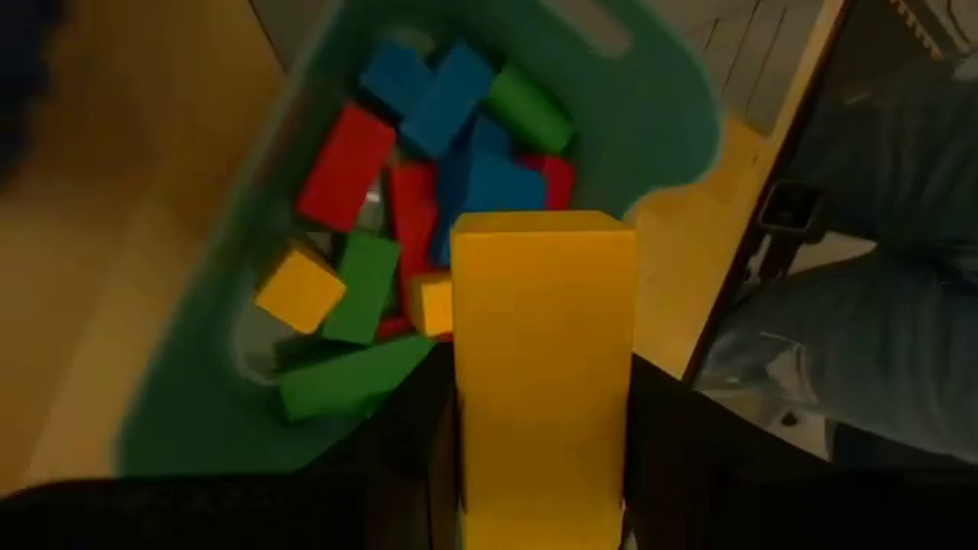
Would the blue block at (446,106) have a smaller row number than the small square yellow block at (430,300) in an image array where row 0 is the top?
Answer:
yes
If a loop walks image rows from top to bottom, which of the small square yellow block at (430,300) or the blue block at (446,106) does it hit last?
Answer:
the small square yellow block
